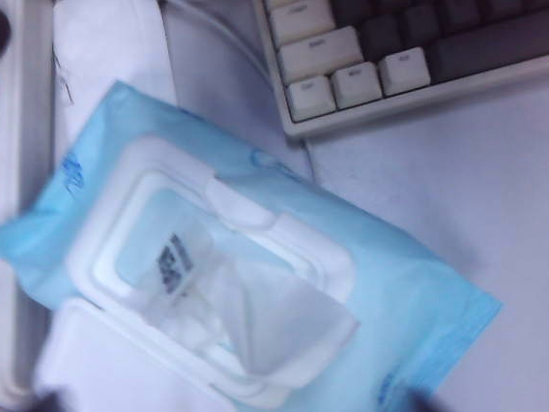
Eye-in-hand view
the surface at (114, 102) distance from viewpoint ... 216 mm
Euclidean the surface at (306, 262)–the surface at (114, 102) ... 123 mm
the surface at (344, 170) to the surface at (308, 59) dist ... 62 mm
camera range to the surface at (18, 48) ... 254 mm
